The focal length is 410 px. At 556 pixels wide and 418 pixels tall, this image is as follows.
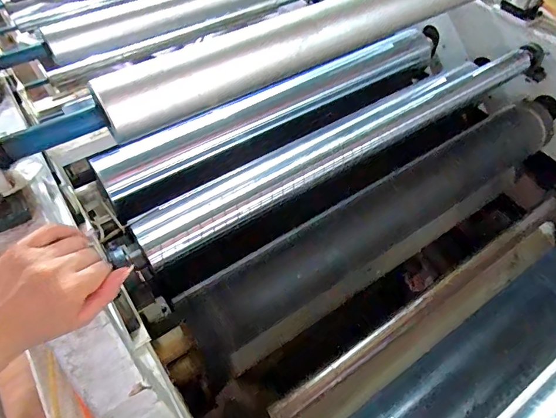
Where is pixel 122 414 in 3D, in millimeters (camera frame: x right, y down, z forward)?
(-173, 228, 454)

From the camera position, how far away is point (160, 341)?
92.9 cm

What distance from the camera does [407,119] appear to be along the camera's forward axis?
1.175m

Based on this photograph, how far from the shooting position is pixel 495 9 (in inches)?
54.44

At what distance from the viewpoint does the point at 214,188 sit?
3.864 feet

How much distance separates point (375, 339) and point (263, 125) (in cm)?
77.0

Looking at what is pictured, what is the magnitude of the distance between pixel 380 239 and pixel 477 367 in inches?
14.92

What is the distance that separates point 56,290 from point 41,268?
0.070ft

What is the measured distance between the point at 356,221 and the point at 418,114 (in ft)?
1.228

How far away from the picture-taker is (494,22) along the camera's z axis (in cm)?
141.7

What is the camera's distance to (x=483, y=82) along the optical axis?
1.266m

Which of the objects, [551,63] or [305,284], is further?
[551,63]

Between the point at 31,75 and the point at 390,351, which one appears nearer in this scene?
the point at 390,351

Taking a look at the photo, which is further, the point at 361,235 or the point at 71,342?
the point at 361,235

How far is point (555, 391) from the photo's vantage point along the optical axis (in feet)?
2.860

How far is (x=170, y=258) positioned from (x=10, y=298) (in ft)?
1.904

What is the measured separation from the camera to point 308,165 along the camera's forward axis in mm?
1022

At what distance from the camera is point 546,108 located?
4.570 ft

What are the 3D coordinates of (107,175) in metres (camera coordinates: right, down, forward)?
(-0.513, -0.101, 1.221)

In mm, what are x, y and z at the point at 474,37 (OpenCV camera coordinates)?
(726, -634, 1506)

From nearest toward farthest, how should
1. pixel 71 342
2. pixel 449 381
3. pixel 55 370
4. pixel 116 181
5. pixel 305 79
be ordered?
pixel 71 342 < pixel 55 370 < pixel 449 381 < pixel 116 181 < pixel 305 79

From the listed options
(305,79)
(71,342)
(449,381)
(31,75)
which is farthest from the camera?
(31,75)

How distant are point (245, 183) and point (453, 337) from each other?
68.3 centimetres
